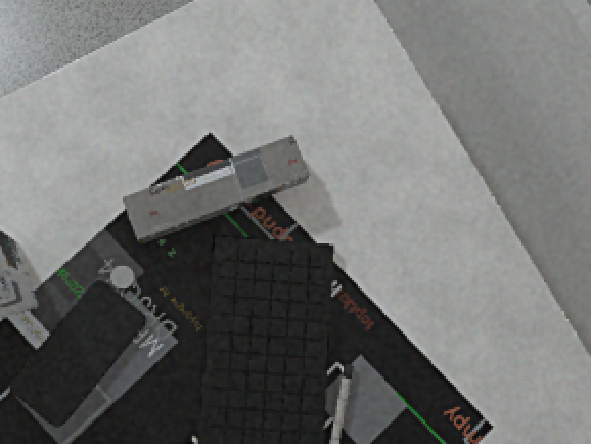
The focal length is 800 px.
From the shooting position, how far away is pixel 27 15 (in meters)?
1.807

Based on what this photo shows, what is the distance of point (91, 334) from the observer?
2.685 feet

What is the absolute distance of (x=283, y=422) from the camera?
0.824 metres

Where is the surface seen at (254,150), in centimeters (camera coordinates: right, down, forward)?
(-4.4, -7.5, 84.9)

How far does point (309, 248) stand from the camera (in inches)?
33.91

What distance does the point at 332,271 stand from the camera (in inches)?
33.93

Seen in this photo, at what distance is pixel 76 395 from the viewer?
80.6cm

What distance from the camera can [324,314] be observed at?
0.852 metres

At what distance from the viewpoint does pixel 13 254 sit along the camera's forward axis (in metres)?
0.770

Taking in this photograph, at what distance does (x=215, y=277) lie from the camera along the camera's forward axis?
33.13 inches

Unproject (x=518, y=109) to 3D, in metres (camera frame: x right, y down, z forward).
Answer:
(0.253, -0.128, 0.947)
